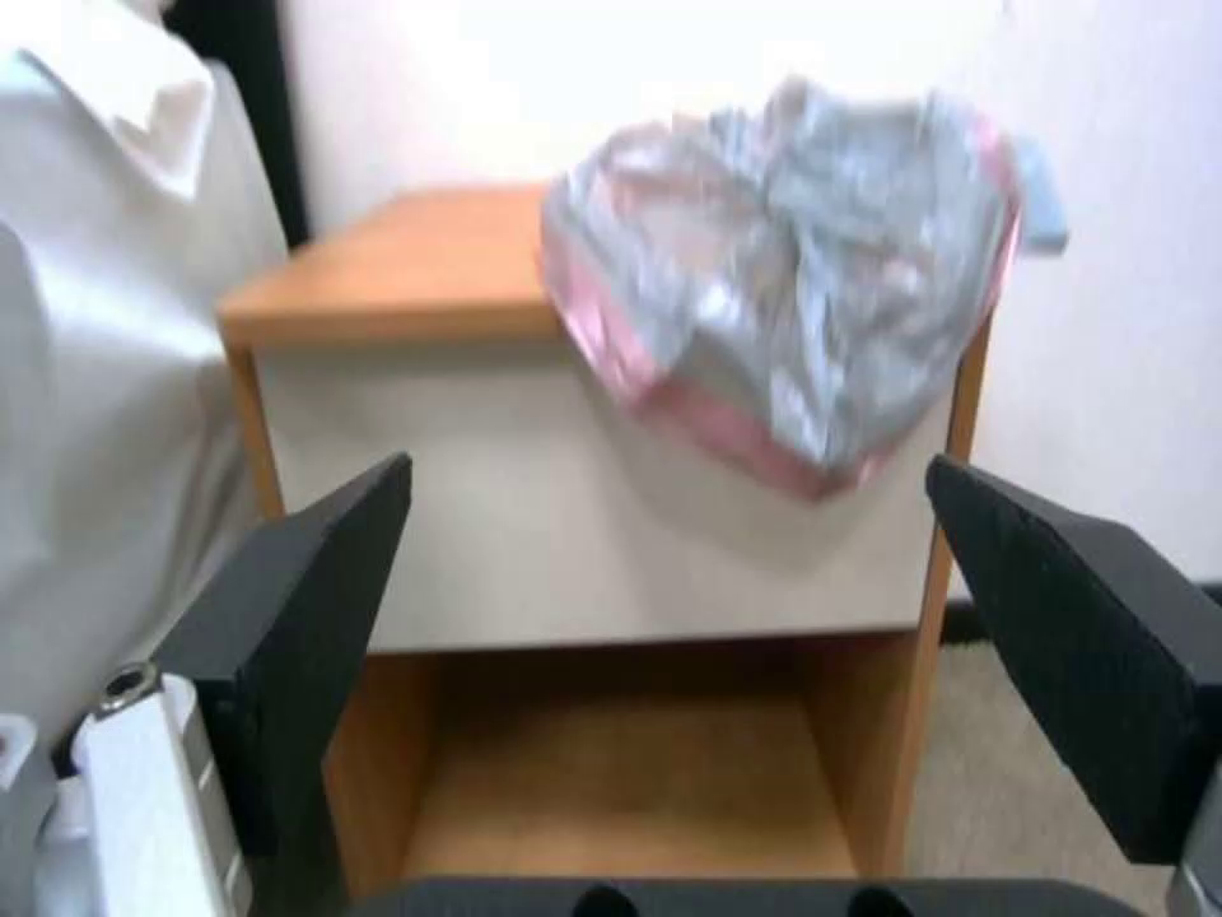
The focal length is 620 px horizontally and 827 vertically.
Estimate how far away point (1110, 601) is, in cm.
7.8
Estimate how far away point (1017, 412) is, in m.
0.68
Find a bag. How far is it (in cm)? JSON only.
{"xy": [789, 273], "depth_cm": 26.1}
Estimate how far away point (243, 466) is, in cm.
42.7
